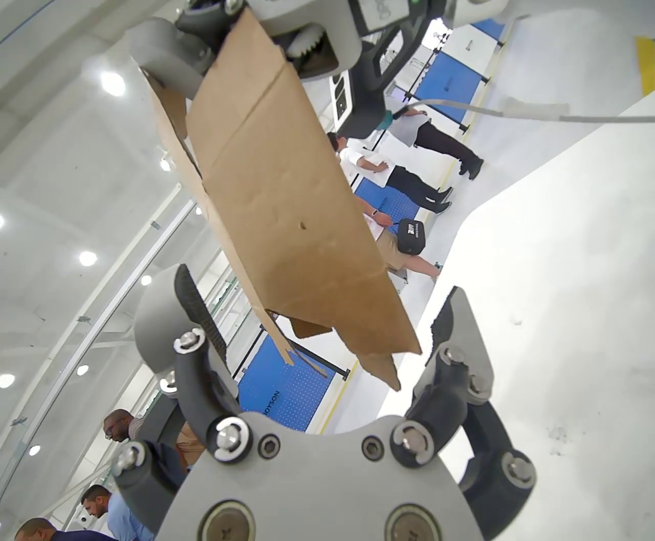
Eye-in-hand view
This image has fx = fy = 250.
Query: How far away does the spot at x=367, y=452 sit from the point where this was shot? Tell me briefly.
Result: Roughly 0.06 m from the viewpoint.
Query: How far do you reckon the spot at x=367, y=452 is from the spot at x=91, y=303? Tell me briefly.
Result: Around 4.58 m, point to point.
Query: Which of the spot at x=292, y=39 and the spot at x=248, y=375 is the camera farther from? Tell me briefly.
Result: The spot at x=248, y=375 is the more distant one.
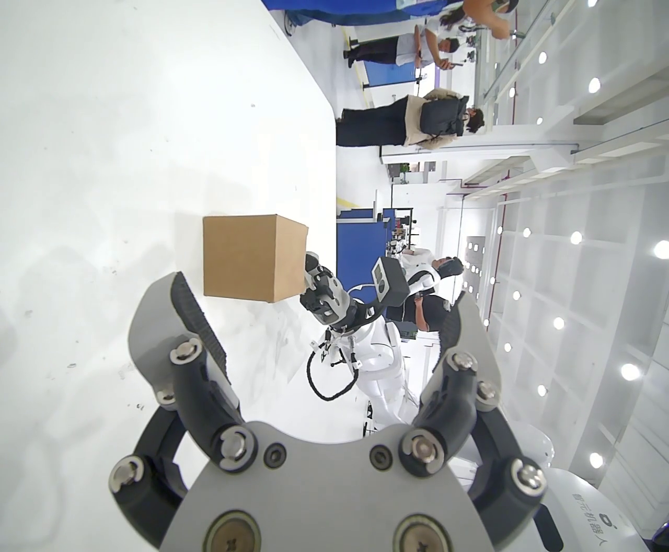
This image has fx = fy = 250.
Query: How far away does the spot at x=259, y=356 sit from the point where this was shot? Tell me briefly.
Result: Roughly 0.37 m from the viewpoint.
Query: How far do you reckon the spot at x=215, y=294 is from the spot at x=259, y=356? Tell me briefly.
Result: Around 0.15 m, point to point.
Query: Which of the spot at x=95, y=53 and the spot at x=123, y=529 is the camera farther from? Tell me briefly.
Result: The spot at x=123, y=529 is the more distant one.
